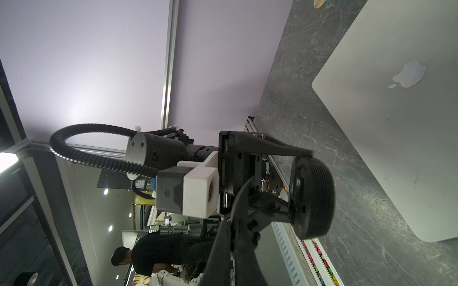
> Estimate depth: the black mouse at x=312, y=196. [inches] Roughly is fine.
5 in
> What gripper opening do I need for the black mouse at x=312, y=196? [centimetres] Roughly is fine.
4 cm
